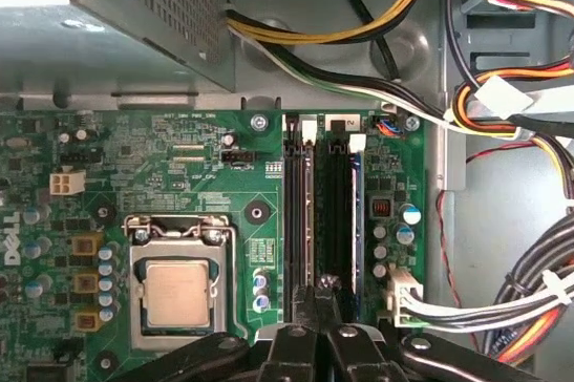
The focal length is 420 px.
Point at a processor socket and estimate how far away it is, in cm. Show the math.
Position in the image: (176, 287)
Edges: (177, 260), (177, 327)
Size in pixels = 327 - 260 = 67 px
Real size ~ 3.3 cm
Distance from the camera = focal length * real size / size in pixels = 420 * 3.3 / 67 = 20.7 cm
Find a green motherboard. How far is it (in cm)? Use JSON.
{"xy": [49, 147], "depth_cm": 20.2}
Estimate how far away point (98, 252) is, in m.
0.199
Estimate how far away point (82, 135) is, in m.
0.191
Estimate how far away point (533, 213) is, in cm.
21.3
